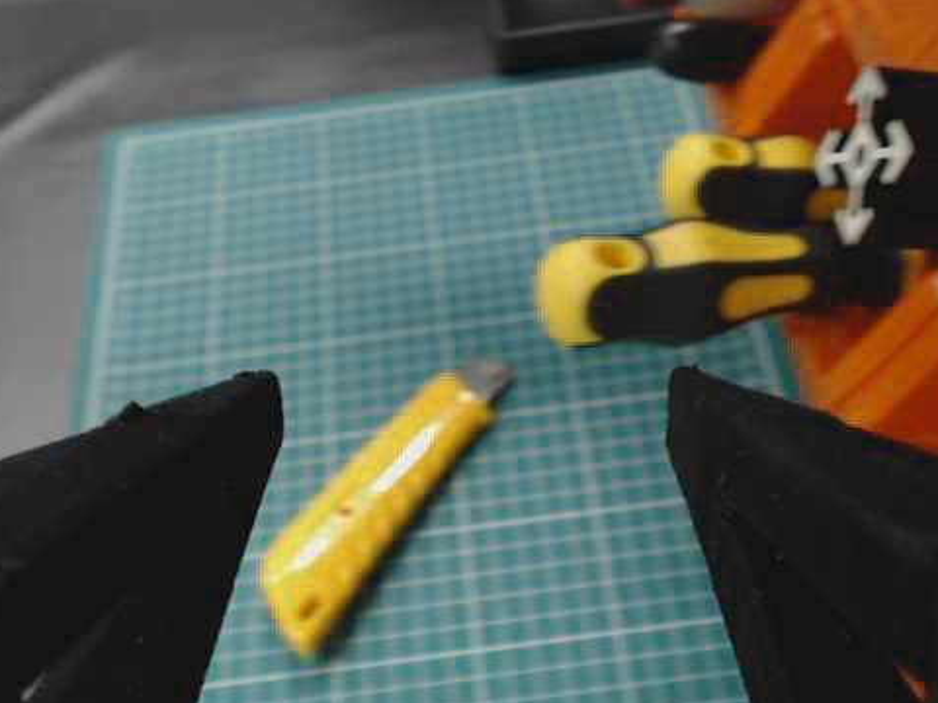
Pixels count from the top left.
Side to side, the width of the cutter is about 34 mm.
Seen from the camera, the cutter lies at a depth of 459 mm.
